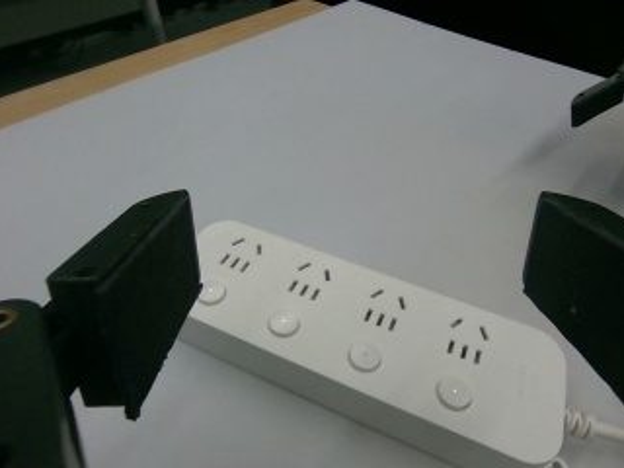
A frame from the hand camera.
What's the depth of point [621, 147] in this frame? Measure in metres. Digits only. 0.375
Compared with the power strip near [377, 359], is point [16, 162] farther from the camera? Yes
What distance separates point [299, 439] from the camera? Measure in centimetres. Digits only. 20.0
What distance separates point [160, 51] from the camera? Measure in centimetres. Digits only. 53.6
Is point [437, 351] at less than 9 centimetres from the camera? No
